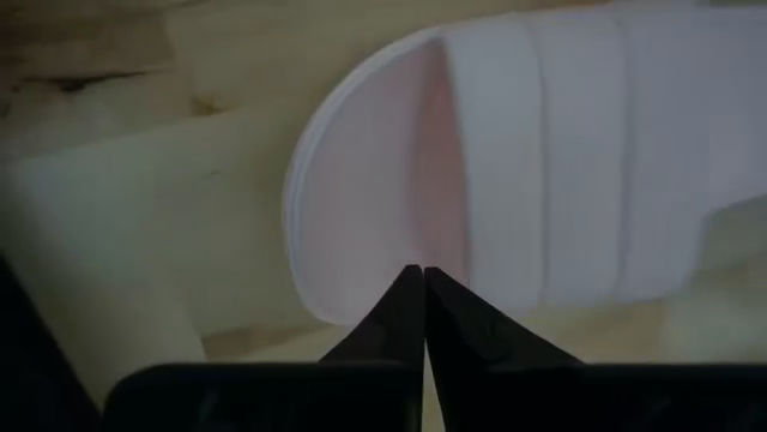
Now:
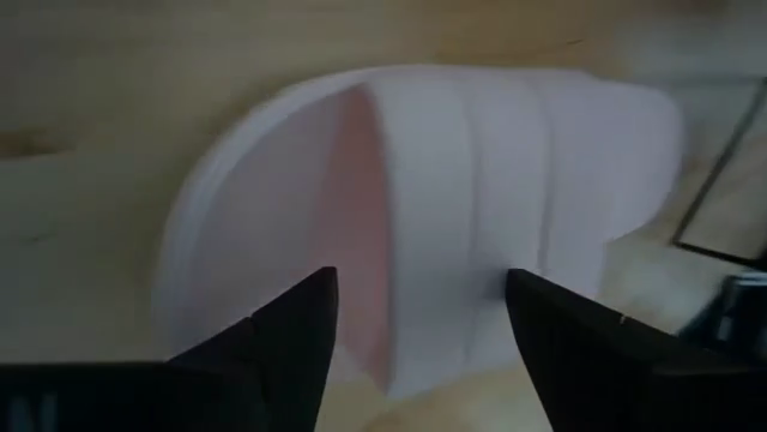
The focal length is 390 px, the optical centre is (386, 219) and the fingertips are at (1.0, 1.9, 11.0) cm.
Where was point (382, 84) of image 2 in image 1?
[455, 41]
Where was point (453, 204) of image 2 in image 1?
[519, 156]
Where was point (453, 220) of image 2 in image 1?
[520, 171]
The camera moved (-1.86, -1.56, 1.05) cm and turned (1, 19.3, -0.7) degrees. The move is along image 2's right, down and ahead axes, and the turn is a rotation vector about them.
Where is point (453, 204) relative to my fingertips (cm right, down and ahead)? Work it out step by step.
Match in image 1: (519, 156)
Lens distortion: small
With the camera's turn undone = (519, 156) rotated by (-1, -19.3, 0.7) degrees = (383, 167)
Disparity in x = 383 - 453 = -70 px
Pixels from centre = 383 - 386 = -3 px
Depth = (focal length · move right - pixels from centre · move ahead) / disparity = (390 · (-1.86) - (-3) · 1.05) / (-70) = (-725.4 - (-3.15)) / (-70) = -722.25 / (-70) = 10.3 cm
Right of the camera = (x - centre x) · depth / focal length = (453 - 386) · 10.3 / 390 = 1.8 cm
Down from the camera = (y - centre y) · depth / focal length = (204 - 219) · 10.3 / 390 = -0.4 cm
Offset = (right, down, depth) - fingertips = (1.8, -0.4, 10.3) - (1.0, 1.9, 11.0) = (0.8, -2.3, -0.7) cm
Between the fingers? no
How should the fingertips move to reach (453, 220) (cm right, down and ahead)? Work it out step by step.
Match in image 1: (520, 171)
Lens distortion: small
With the camera's turn undone = (520, 171) rotated by (-1, -19.3, 0.7) degrees = (384, 181)
Disparity in x = 384 - 453 = -69 px
Pixels from centre = 384 - 386 = -2 px
Depth = (focal length · move right - pixels from centre · move ahead) / disparity = (390 · (-1.86) - (-2) · 1.05) / (-69) = (-725.4 - (-2.1)) / (-69) = -723.3 / (-69) = 10.5 cm
Right of the camera = (x - centre x) · depth / focal length = (453 - 386) · 10.5 / 390 = 1.8 cm
Down from the camera = (y - centre y) · depth / focal length = (220 - 219) · 10.5 / 390 = 0.0 cm
Offset = (right, down, depth) - fingertips = (1.8, 0.0, 10.5) - (1.0, 1.9, 11.0) = (0.8, -1.9, -0.5) cm
Between the fingers? no
